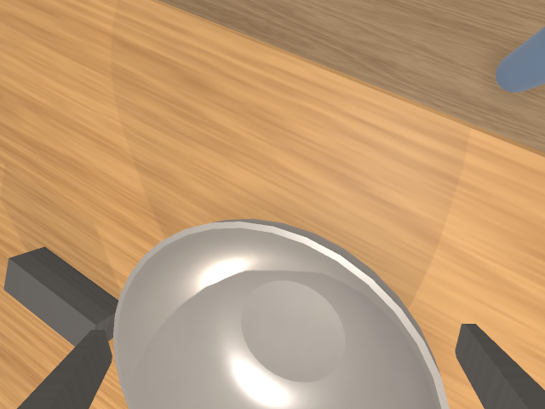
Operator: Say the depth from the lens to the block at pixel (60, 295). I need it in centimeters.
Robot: approximately 27.1 cm
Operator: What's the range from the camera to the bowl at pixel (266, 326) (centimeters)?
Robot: approximately 23.6 cm
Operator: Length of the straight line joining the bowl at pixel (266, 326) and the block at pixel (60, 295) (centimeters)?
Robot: approximately 16.5 cm
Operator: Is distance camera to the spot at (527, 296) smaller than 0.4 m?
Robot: yes
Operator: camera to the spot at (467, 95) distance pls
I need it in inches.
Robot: approximately 33.0 in
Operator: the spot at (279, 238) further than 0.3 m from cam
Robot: no
